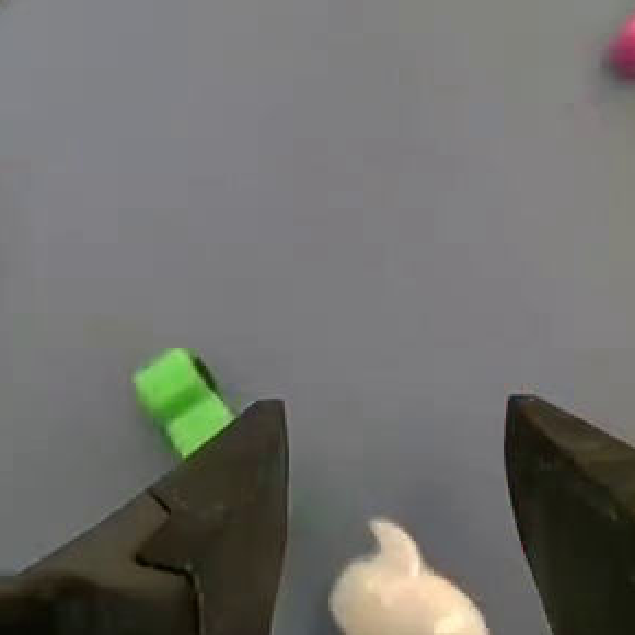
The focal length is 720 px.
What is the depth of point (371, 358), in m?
0.139
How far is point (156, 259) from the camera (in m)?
0.141
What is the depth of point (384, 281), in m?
0.145
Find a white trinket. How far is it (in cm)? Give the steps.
Pixel: (410, 616)
Edges: (329, 594), (483, 617)
Apparent size = sqrt((483 - 329)**2 + (617 - 594)**2) = 156 px
Physical size ~ 2.6 cm
Distance from the camera = focal length * physical size / apparent size = 720 * 2.6 / 156 = 12.0 cm
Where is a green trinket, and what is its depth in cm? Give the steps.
Pixel: (182, 401)
Edges: (153, 420), (210, 380)
Apparent size = sqrt((210 - 153)**2 + (420 - 380)**2) = 70 px
Physical size ~ 1.2 cm
Distance from the camera = focal length * physical size / apparent size = 720 * 1.2 / 70 = 12.3 cm
